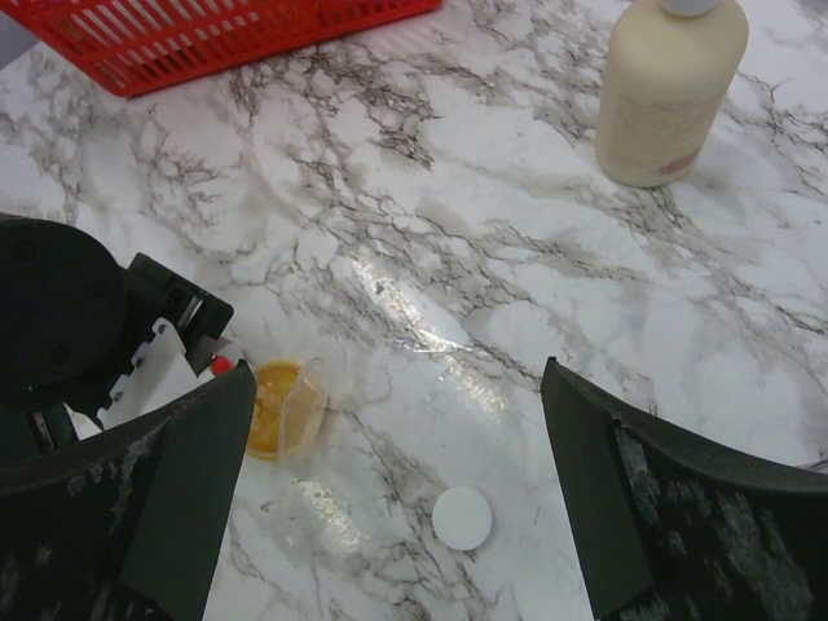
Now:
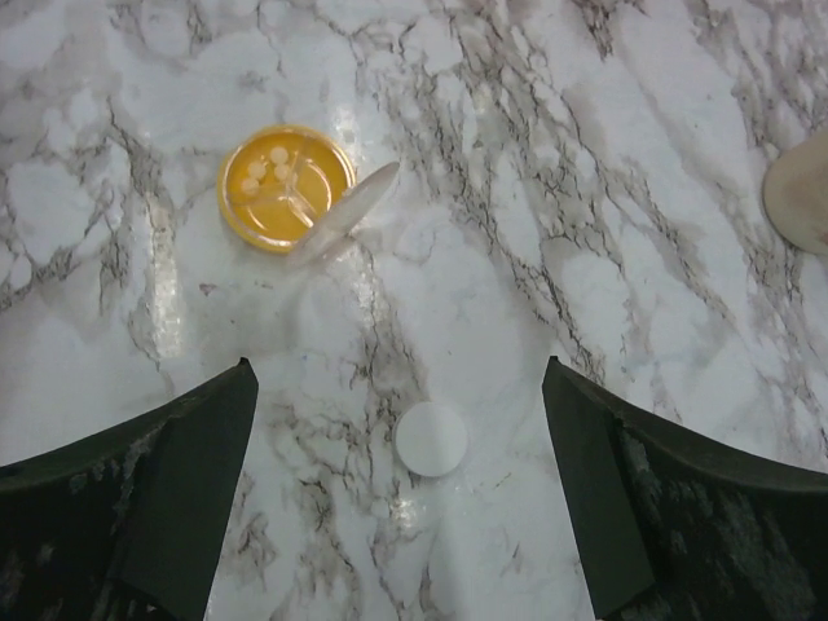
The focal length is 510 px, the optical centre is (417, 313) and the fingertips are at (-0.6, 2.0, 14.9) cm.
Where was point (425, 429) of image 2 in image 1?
[454, 512]
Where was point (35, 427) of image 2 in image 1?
out of view
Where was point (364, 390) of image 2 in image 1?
[400, 511]
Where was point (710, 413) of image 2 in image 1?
[671, 357]
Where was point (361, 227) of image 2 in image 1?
[336, 400]
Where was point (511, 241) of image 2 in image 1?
[440, 337]
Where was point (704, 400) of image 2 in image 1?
[659, 351]
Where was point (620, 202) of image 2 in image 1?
[501, 254]
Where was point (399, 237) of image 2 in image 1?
[364, 389]
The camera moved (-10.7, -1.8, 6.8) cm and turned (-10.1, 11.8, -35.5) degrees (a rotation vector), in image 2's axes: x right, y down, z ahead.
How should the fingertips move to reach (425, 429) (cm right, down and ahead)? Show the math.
Same point in image 1: (454, 512)
Lens distortion: small
With the camera's turn undone = (454, 512) rotated by (10.1, -11.8, 35.5) degrees = (262, 377)
Disparity in x = 262 - 425 = -163 px
Pixels from centre = 262 - 417 = -155 px
Depth = (focal length * move right - pixels from centre * move ahead) / disparity = (510 * (-10.7) - (-155) * 6.8) / (-163) = (-5457 - (-1054)) / (-163) = -4403 / (-163) = 27.0 cm
Right of the camera = (x - centre x) * depth / focal length = (425 - 417) * 27.0 / 510 = 0.4 cm
Down from the camera = (y - centre y) * depth / focal length = (429 - 313) * 27.0 / 510 = 6.1 cm
From the fingertips = (right, down, depth) - fingertips = (0.4, 6.1, 27.0) - (-0.6, 2.0, 14.9) = (1.0, 4.1, 12.1) cm
Between the fingers? no
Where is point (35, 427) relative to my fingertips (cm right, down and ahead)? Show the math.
Same point in image 1: out of view, so can't triangulate
Estimated depth ~ 24.6 cm
Right of the camera ~ -18.7 cm
Down from the camera ~ 5.6 cm
From the fingertips = (right, down, depth) - fingertips = (-18.7, 5.6, 24.6) - (-0.6, 2.0, 14.9) = (-18.1, 3.6, 9.7) cm
Between the fingers? no
